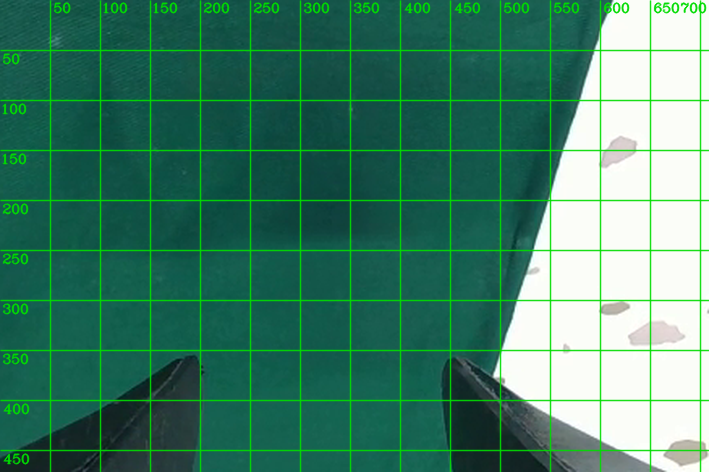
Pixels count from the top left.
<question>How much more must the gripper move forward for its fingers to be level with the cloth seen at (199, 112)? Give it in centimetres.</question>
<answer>About 5.6 centimeters</answer>
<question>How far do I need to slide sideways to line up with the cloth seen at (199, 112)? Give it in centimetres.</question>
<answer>3.1 centimeters to the left</answer>
